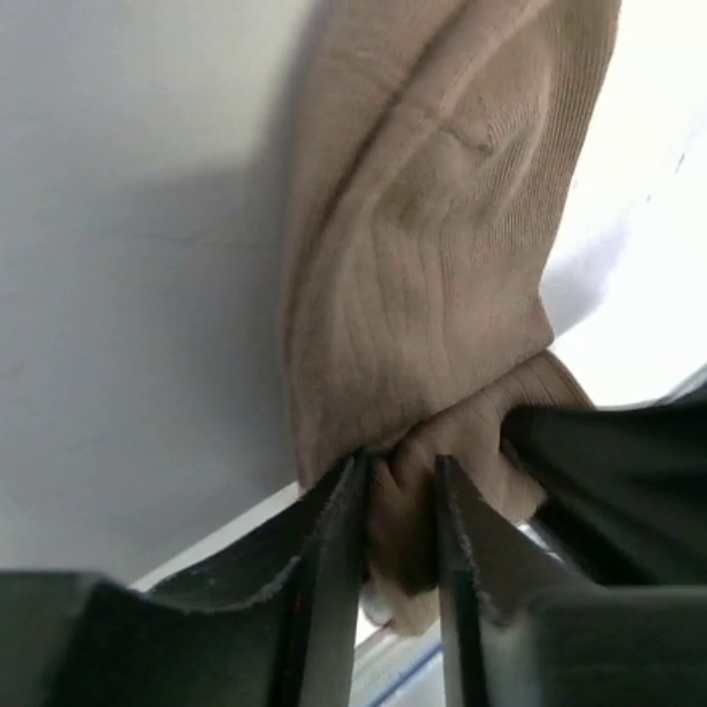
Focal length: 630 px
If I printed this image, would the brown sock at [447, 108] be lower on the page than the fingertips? No.
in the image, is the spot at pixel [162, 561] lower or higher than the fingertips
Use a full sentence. The spot at pixel [162, 561] is lower in the image.
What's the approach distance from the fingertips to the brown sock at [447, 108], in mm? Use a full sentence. To be level with the brown sock at [447, 108], the gripper must still advance 17 mm.
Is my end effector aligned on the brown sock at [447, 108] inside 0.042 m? no
